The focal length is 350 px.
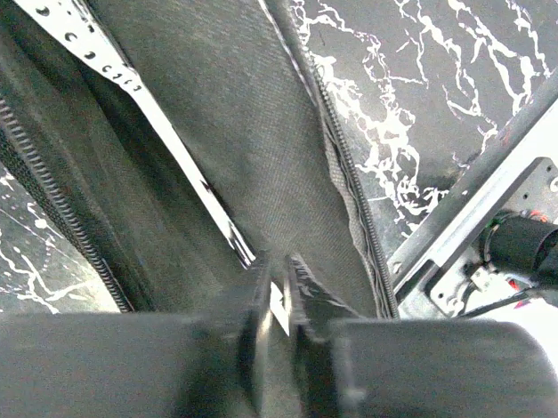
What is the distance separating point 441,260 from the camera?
1.192 ft

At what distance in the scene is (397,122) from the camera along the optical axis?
1.064ft

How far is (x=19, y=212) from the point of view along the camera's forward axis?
0.850 ft

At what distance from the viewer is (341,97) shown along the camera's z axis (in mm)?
307

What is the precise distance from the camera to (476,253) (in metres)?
0.360

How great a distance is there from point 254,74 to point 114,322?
0.123 meters

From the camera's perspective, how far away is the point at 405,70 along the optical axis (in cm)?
31.8

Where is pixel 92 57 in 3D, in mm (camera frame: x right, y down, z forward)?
(-95, -77, 176)

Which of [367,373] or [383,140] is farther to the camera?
[383,140]

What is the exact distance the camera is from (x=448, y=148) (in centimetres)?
34.3

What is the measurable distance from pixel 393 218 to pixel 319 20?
0.191 meters

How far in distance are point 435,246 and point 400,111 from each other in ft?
0.498

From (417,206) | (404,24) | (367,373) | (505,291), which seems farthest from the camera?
(505,291)

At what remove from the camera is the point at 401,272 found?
1.223 feet

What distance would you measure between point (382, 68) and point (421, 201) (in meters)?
0.134

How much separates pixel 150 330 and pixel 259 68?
12.2 cm

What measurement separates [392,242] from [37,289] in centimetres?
31.3

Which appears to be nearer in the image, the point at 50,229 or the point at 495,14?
the point at 50,229

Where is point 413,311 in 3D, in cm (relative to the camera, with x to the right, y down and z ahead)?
(14.2, 10.9, 36.4)

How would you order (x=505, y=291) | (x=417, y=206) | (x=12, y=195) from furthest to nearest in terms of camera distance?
(x=505, y=291) → (x=417, y=206) → (x=12, y=195)

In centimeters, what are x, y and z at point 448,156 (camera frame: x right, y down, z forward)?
(16.9, -5.3, 34.4)

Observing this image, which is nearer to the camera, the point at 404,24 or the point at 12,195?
the point at 12,195

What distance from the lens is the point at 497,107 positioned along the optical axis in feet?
1.147
